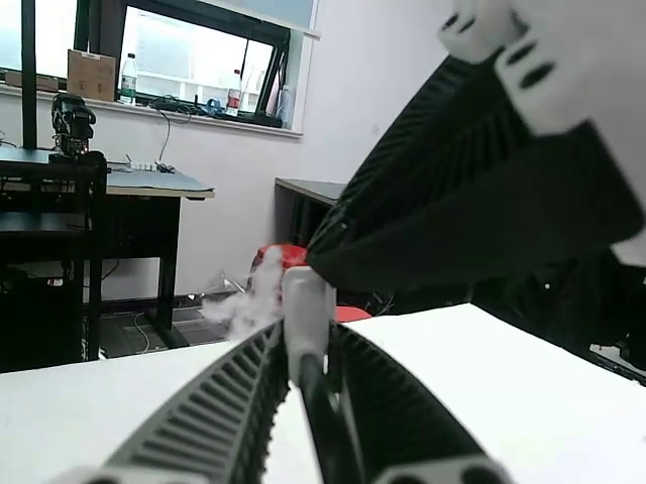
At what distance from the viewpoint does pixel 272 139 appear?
2492 mm

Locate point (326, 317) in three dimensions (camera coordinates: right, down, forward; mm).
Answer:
(1, 19, 117)

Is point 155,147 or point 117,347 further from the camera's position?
point 155,147

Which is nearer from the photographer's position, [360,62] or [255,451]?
[255,451]

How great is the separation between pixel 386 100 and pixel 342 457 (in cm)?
286.2

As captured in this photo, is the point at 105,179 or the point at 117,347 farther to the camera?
the point at 117,347

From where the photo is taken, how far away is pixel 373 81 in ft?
8.856

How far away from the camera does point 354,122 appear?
2708 mm

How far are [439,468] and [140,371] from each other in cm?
43.5

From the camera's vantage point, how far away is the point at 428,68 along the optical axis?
2843mm

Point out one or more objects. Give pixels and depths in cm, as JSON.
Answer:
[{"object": "white two-prong plug", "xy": [305, 304], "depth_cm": 11.7}]

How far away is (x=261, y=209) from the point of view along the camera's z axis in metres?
2.567

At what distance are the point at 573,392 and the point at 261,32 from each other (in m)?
2.364

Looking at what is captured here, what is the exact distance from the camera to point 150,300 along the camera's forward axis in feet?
7.329

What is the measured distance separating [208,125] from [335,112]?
2.432 ft

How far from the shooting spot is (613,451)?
0.418m

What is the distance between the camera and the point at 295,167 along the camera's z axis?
2.597 metres

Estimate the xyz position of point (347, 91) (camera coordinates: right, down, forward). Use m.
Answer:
(0.143, -0.880, 2.634)
